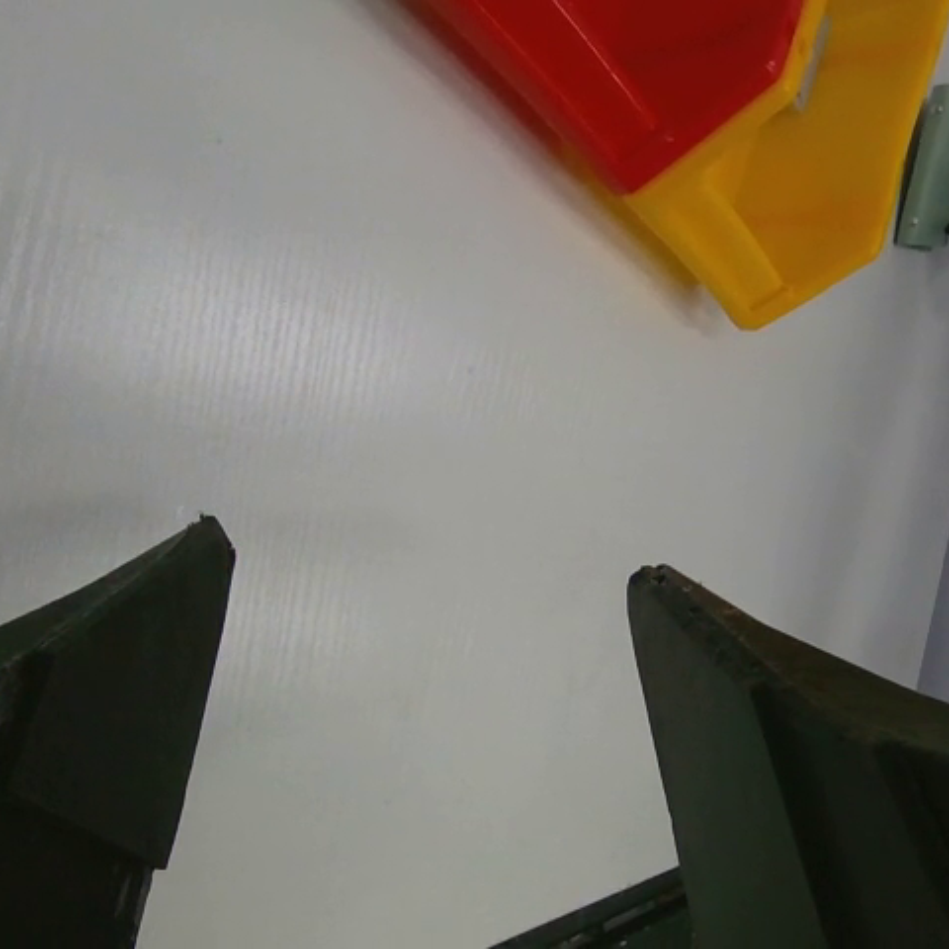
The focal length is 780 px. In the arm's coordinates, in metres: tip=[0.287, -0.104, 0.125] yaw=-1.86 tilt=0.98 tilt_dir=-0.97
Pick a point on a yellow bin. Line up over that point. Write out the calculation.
Yellow bin: pixel (779, 206)
Where the gripper would land: (182, 501)
Error right in the picture ≈ 0.294 m
Error up in the picture ≈ 0.114 m
Picture right, in the arm's axes = (cos(yaw), sin(yaw)) = (cos(-1.86), sin(-1.86)) = (-0.285, -0.958)
Picture up, in the arm's axes = (-sin(yaw), cos(yaw)) = (0.958, -0.285)
Move = error right × picture right + error up × picture up = 0.294 × (-0.285, -0.958) + 0.114 × (0.958, -0.285) = (0.025, -0.314) m
Goal = tip + move = (0.287, -0.104) + (0.025, -0.314) = (0.312, -0.418) m
Length of the move = √(0.025² + (-0.314)²) = 0.315 m
Lined up before the move (within 0.02 m)? 0.315 ≥ 0.02, so no
